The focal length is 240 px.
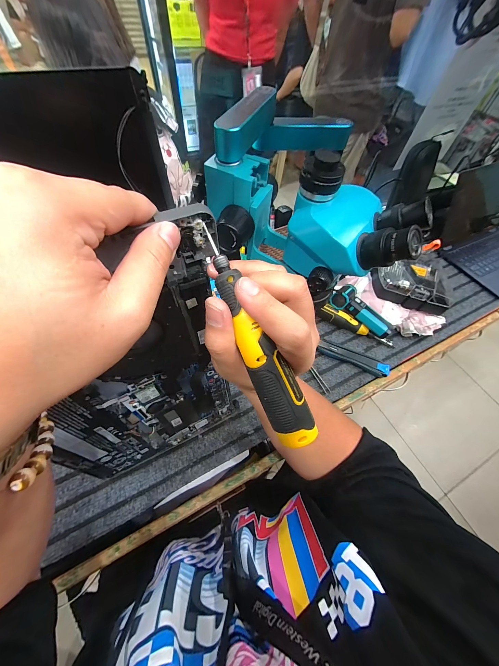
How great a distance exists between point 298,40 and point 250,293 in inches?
81.06

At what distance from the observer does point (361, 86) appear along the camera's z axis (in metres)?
1.144

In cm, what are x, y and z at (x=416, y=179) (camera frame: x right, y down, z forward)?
(44.0, -40.5, 62.3)

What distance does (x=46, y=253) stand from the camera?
84 mm

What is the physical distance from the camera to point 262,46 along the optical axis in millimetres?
909

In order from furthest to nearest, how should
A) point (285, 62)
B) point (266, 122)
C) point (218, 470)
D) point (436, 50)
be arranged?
1. point (285, 62)
2. point (436, 50)
3. point (218, 470)
4. point (266, 122)

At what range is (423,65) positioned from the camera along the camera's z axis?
100.5 centimetres

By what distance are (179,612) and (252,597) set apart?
0.077 meters

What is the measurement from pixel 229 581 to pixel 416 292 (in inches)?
23.32

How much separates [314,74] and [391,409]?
1823 millimetres

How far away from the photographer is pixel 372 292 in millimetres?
572

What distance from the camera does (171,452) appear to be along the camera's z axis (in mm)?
395

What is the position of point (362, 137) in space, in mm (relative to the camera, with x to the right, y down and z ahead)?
(585, -1013, 1225)

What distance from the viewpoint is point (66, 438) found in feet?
0.788

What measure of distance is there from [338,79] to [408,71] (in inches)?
11.80

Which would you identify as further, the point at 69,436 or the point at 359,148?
the point at 359,148

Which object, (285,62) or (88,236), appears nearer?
(88,236)

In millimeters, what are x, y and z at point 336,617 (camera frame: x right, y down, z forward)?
(71, 233, 194)

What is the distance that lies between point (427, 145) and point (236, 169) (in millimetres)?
616

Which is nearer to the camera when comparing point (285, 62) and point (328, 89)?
point (328, 89)

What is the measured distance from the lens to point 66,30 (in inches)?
24.41

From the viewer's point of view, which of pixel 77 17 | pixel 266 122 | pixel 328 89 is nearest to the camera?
pixel 266 122

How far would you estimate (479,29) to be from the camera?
0.287m
